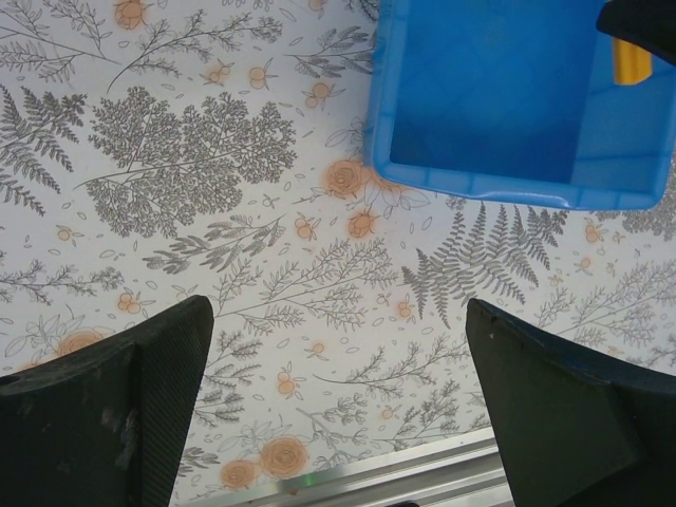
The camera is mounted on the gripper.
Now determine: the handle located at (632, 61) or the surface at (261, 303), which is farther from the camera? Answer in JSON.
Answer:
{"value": "surface at (261, 303)"}
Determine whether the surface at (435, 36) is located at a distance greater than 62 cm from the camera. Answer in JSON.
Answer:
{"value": false}
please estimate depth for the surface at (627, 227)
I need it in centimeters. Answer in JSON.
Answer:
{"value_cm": 37.1}
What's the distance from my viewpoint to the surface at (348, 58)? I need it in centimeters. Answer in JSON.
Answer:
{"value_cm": 30.9}
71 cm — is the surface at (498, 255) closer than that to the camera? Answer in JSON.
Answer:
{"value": true}
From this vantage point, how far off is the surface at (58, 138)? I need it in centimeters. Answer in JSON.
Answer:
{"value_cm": 28.8}
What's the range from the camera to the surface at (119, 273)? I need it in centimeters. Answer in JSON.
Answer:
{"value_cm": 31.0}
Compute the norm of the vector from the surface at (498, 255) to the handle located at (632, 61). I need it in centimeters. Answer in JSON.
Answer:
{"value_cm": 16.8}
